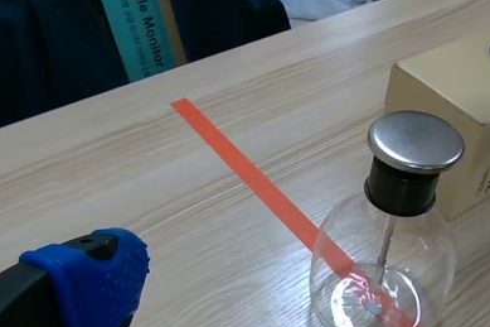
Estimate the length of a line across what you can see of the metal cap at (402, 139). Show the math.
Real size ≈ 4.7 cm
Opposite edges: (368, 134), (462, 150)
Apparent size = √((462 − 368)² + (150 − 134)²) = 95 px
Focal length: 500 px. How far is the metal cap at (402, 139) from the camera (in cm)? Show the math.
Distance from the camera = focal length × real size / apparent size = 500 × 4.7 / 95 = 24.7 cm
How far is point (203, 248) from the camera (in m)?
0.40
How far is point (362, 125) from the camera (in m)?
0.51
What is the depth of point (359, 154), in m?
0.47
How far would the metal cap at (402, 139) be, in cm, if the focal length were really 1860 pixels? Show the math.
Distance from the camera = focal length × real size / apparent size = 1860 × 4.7 / 95 = 92.0 cm
